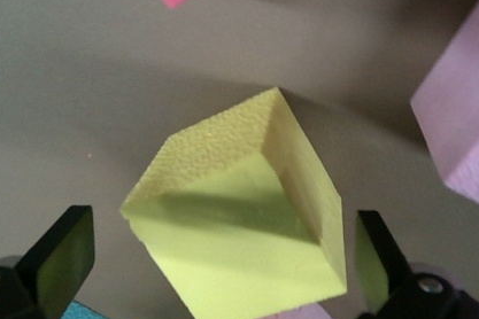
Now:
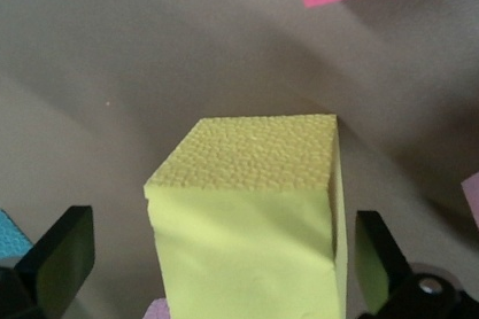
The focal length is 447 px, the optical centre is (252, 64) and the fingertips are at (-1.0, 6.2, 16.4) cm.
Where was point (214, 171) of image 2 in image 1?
[175, 174]
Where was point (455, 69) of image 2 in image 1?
[358, 5]
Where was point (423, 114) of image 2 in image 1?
[349, 55]
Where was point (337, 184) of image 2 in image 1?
[289, 145]
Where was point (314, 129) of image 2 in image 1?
[257, 106]
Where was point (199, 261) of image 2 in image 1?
[190, 255]
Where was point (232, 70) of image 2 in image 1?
[176, 84]
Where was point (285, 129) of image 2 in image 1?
[234, 116]
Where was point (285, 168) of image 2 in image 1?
[231, 148]
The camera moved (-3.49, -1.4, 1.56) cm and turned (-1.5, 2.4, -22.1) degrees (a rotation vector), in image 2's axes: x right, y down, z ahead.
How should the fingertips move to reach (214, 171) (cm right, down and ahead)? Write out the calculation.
In image 1: (175, 174)
Lens distortion: small
With the camera's turn undone = (175, 174) rotated by (1.5, -2.4, 22.1) degrees = (123, 122)
Shift in x = 123 - 214 = -91 px
Pixels from centre = 123 - 252 = -129 px
Depth = (focal length × move right - pixels from centre × move ahead) / shift = (447 × (-3.49) - (-129) × 1.56) / (-91) = (-1560.03 - (-201.24)) / (-91) = -1358.79 / (-91) = 14.9 cm
Right of the camera = (x - centre x) × depth / focal length = (214 - 252) × 14.9 / 447 = -1.3 cm
Down from the camera = (y - centre y) × depth / focal length = (171 - 64) × 14.9 / 447 = 3.6 cm
Offset = (right, down, depth) - fingertips = (-1.3, 3.6, 14.9) - (-1.0, 6.2, 16.4) = (-0.3, -2.6, -1.5) cm
Between the fingers? no
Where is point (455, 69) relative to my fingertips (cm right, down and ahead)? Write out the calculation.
In image 1: (358, 5)
Lens distortion: small
With the camera's turn undone = (358, 5) rotated by (1.5, -2.4, 22.1) degrees = (356, 34)
Shift in x = 356 - 455 = -99 px
Pixels from centre = 356 - 252 = 104 px
Depth = (focal length × move right - pixels from centre × move ahead) / shift = (447 × (-3.49) - 104 × 1.56) / (-99) = (-1560.03 - 162.24) / (-99) = -1722.27 / (-99) = 17.4 cm
Right of the camera = (x - centre x) × depth / focal length = (455 - 252) × 17.4 / 447 = 7.9 cm
Down from the camera = (y - centre y) × depth / focal length = (69 - 64) × 17.4 / 447 = 0.2 cm
Offset = (right, down, depth) - fingertips = (7.9, 0.2, 17.4) - (-1.0, 6.2, 16.4) = (8.9, -6.0, 1.0) cm
Between the fingers? no
